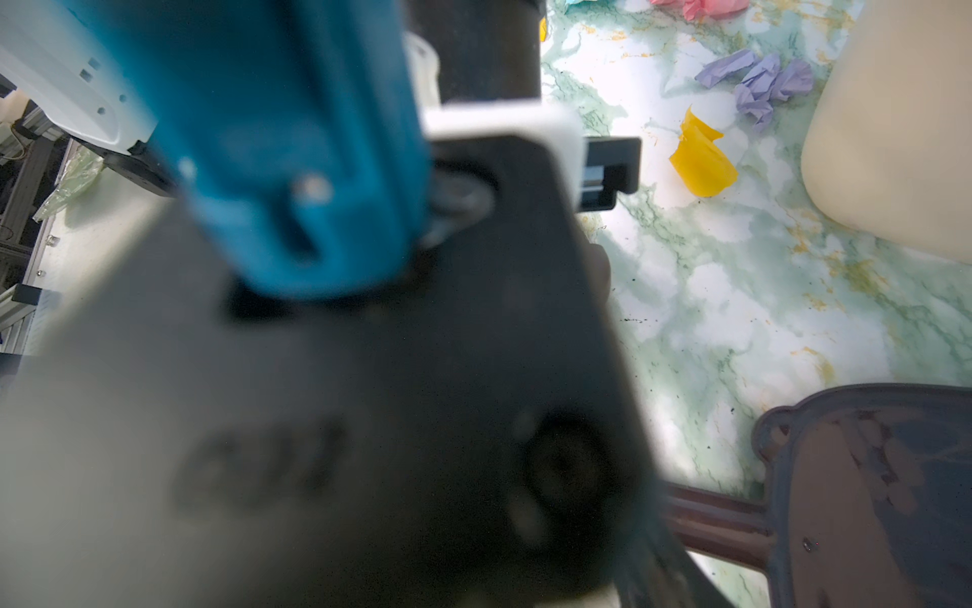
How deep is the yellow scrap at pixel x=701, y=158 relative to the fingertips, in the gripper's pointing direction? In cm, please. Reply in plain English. Measured along the approach axis, the fingertips are short of the yellow scrap at pixel x=701, y=158 by 18.3cm.
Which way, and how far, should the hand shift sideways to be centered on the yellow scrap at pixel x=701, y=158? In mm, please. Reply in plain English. In the left-right direction, the yellow scrap at pixel x=701, y=158 is displaced from the claw by 131mm to the right.
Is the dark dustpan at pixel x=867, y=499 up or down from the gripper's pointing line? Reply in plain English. For pointing at the dark dustpan at pixel x=867, y=499, the required vertical shift in the gripper's frame is down.
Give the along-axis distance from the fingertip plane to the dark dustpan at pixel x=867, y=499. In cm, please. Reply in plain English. Along where the gripper points, the separation between its tips and the dark dustpan at pixel x=867, y=499 is 4.9cm.
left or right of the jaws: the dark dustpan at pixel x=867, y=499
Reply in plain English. Aligning the TCP with the dark dustpan at pixel x=867, y=499 requires a shift to the right.
